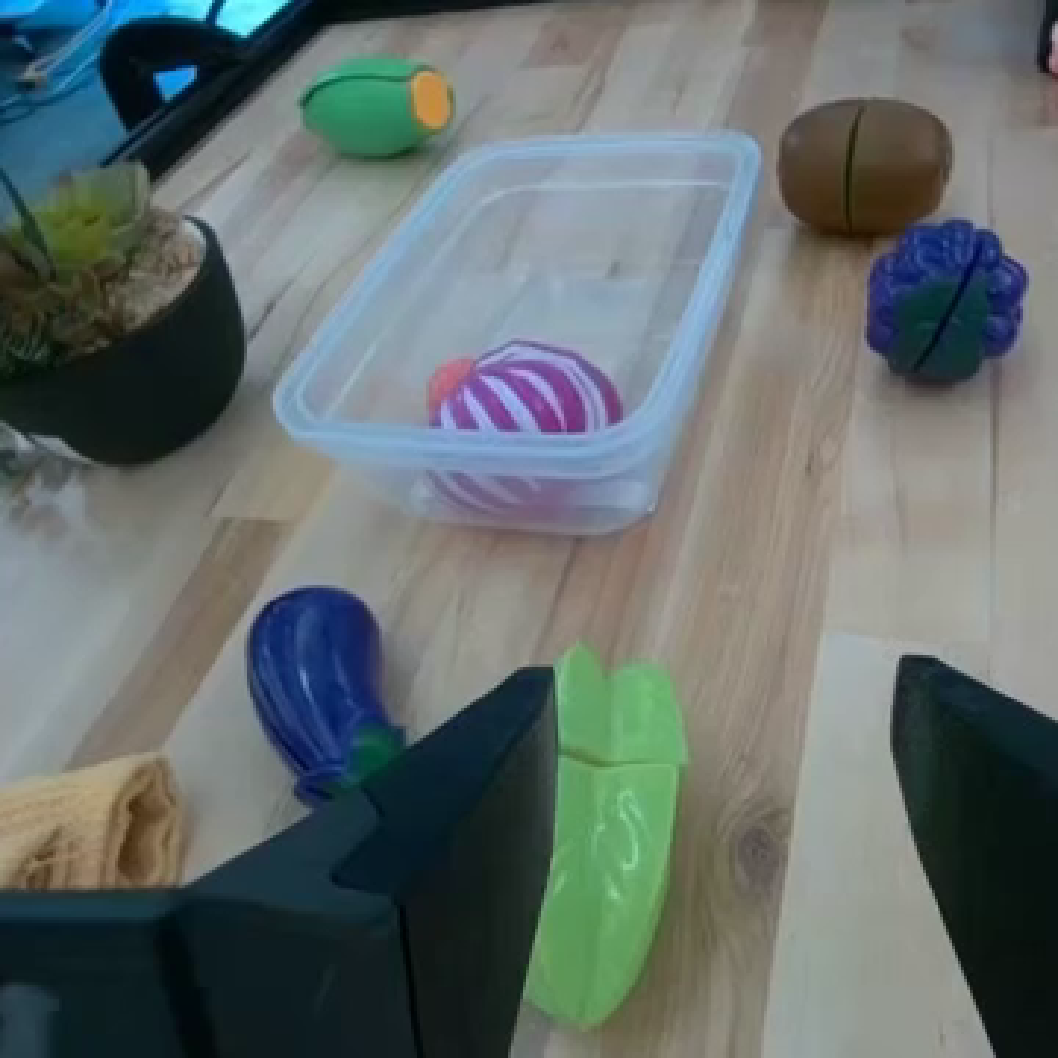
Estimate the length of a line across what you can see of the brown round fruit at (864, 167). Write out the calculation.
Physical size ≈ 4.8 cm
Edges: (864, 101), (864, 233)
Size in the image = 233 - 101 = 132 px
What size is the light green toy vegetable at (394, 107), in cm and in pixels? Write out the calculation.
Physical size ≈ 8.1 cm
Edges: (301, 107), (451, 107)
Size in the image = 451 - 301 = 150 px
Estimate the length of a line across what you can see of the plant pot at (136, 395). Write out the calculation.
Physical size ≈ 8.3 cm
Edges: (44, 437), (237, 298)
Size in the image = √((237 - 44)² + (437 - 298)²) = 238 px
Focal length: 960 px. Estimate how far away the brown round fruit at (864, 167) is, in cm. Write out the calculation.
Depth = focal length × physical size / size in the image = 960 × 4.8 / 132 = 34.9 cm
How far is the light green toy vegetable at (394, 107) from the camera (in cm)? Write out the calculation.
Depth = focal length × physical size / size in the image = 960 × 8.1 / 150 = 51.8 cm
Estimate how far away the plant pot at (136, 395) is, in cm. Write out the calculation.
Depth = focal length × physical size / size in the image = 960 × 8.3 / 238 = 33.5 cm
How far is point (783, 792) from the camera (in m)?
0.228
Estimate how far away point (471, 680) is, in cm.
26.6
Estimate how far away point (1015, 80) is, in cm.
45.2
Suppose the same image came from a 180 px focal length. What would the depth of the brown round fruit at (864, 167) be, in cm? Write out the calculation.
Depth = focal length × physical size / size in the image = 180 × 4.8 / 132 = 6.5 cm
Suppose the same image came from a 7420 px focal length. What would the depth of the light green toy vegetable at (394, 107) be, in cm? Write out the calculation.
Depth = focal length × physical size / size in the image = 7420 × 8.1 / 150 = 400.7 cm
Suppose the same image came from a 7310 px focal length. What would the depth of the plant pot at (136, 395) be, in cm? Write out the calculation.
Depth = focal length × physical size / size in the image = 7310 × 8.3 / 238 = 254.9 cm
